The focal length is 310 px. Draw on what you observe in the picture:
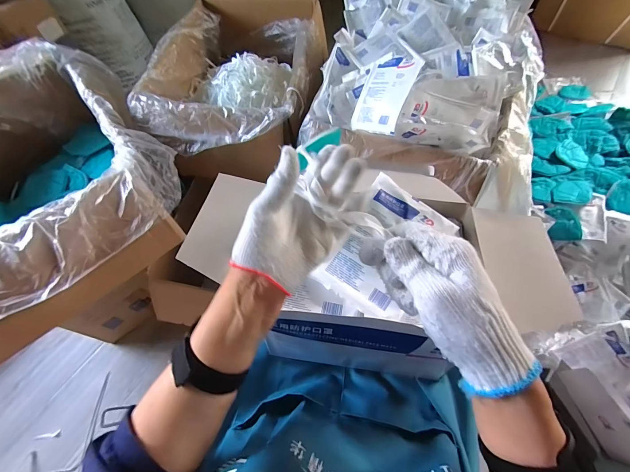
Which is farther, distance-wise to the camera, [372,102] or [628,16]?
[628,16]

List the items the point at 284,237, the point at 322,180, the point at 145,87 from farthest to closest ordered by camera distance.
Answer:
the point at 145,87
the point at 322,180
the point at 284,237

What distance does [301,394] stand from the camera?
38.4 cm

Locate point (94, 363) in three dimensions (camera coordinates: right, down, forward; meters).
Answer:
(-0.723, 0.418, 1.011)

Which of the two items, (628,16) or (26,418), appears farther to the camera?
(628,16)

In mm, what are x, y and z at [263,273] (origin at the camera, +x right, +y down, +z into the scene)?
(-43, 32, 261)

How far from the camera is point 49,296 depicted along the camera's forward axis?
569 millimetres

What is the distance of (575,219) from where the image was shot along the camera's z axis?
0.983 m

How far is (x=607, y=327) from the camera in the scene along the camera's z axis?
91.2cm

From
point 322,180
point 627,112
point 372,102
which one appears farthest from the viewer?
point 627,112

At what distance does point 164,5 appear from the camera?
1.715 meters

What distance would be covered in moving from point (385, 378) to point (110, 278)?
553mm

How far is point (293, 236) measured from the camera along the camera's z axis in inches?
11.04

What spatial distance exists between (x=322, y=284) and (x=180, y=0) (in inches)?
82.03

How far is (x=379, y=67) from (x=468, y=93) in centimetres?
20.2

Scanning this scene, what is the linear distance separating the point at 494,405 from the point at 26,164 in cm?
136.3

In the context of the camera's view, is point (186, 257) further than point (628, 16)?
No

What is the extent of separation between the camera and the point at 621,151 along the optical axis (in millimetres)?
1108

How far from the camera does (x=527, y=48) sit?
0.703m

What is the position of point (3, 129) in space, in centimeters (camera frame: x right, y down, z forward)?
(-90.1, -30.8, 89.3)

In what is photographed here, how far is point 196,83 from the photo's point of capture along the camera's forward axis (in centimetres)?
106.0

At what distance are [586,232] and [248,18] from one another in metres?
1.357

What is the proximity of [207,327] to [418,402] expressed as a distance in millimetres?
325
